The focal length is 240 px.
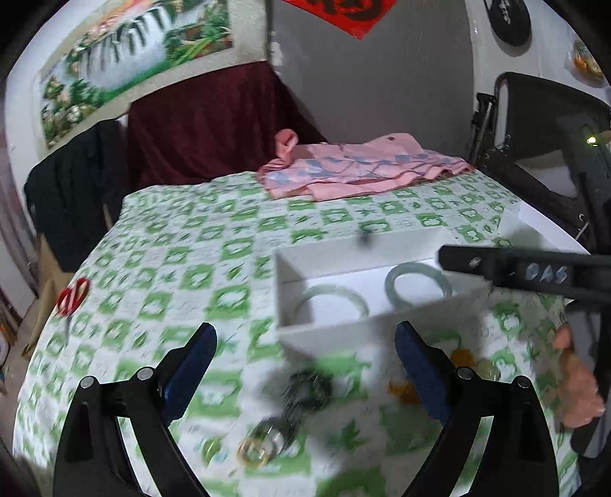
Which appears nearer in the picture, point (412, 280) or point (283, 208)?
point (412, 280)

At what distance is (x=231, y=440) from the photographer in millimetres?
121

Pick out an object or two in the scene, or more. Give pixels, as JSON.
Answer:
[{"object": "yellow ring", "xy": [251, 450]}]

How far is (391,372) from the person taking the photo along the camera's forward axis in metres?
0.154

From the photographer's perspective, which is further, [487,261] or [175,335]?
[175,335]

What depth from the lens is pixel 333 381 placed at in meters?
0.155

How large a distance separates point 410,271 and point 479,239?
5.82 inches

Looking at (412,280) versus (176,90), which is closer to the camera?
(412,280)

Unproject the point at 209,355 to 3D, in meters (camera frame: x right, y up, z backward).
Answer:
(-0.046, -0.045, -0.098)

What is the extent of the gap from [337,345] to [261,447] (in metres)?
0.092

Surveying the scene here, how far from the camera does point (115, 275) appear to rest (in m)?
0.272

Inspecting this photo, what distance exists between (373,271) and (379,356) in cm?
9.6

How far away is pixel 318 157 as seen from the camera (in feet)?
1.970

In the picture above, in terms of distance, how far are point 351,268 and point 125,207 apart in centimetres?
62.1

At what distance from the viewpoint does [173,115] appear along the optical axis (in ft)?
1.399

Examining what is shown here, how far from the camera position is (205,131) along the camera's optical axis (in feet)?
1.534

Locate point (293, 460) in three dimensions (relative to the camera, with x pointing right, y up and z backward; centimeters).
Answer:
(-0.8, -12.8, -11.0)

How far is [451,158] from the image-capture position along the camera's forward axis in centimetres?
51.0
